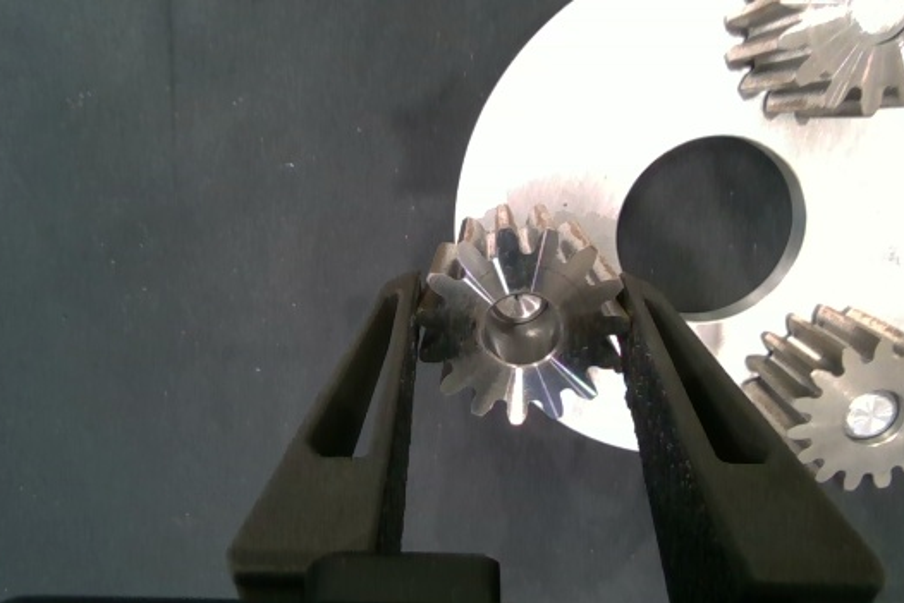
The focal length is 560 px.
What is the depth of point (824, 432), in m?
0.14
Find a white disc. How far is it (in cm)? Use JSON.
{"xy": [616, 88], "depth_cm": 14.3}
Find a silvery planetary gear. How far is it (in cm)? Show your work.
Pixel: (525, 316)
Edges: (523, 227), (523, 421)
Size in the image = 421 - 227 = 194 px
Actual size: about 4.2 cm
Distance from the camera = focal length * actual size / size in the image = 560 * 4.2 / 194 = 12.1 cm
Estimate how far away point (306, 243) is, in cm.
16.2
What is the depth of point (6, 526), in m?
0.20
